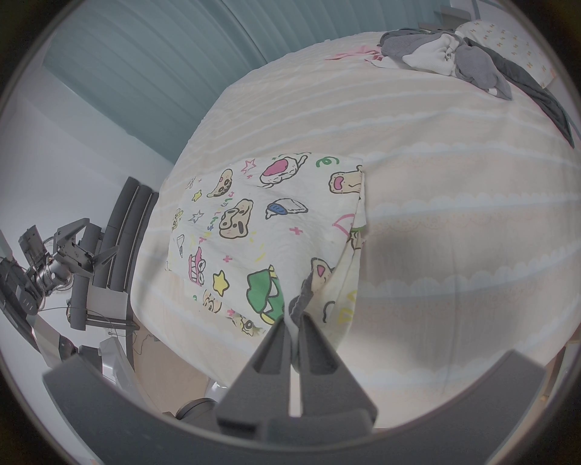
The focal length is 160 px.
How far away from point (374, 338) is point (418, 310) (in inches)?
1.68

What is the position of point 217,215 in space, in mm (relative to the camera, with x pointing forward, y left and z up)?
(162, 79, 19)

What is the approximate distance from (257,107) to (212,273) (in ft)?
1.521

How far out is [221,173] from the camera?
0.202 m

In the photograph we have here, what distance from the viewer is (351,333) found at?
0.114 meters

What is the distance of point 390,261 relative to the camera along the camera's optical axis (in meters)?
0.122

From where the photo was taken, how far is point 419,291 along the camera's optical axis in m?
0.102

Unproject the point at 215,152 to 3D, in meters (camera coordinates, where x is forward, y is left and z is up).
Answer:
(0.368, 0.199, 0.217)

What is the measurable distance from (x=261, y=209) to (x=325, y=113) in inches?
9.23

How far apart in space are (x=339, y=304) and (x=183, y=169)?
0.602 meters

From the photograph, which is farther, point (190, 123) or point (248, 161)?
point (190, 123)

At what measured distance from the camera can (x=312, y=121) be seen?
238 millimetres

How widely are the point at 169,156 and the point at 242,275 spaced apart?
7.607ft

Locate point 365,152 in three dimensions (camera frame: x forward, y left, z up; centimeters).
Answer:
(17.2, -9.6, 10.1)

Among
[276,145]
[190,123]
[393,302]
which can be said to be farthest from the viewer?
[190,123]

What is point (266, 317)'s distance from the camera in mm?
92

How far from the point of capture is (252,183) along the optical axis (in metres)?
0.160

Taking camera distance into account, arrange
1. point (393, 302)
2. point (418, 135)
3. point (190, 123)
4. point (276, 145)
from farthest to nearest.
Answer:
point (190, 123)
point (276, 145)
point (418, 135)
point (393, 302)

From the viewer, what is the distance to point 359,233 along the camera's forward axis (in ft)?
0.425

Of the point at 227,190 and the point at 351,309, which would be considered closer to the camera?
the point at 351,309

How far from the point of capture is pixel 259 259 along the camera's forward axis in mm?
111

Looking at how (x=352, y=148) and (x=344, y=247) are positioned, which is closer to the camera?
(x=344, y=247)

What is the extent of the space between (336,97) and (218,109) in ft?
2.169
